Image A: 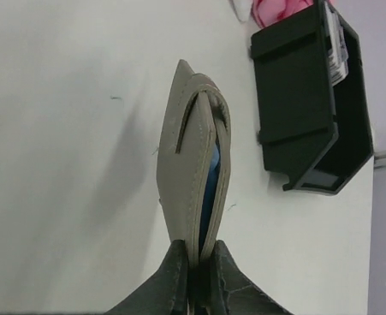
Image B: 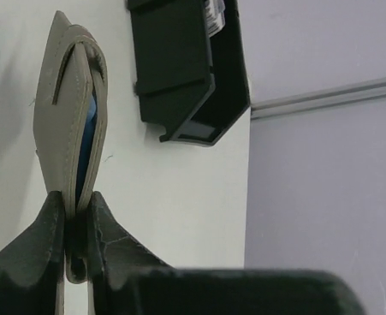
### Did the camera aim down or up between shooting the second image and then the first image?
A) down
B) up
B

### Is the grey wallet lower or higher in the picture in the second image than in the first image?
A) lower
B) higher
B

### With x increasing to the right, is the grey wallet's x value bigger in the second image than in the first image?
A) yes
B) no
B

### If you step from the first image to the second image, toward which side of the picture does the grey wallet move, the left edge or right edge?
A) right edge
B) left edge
B

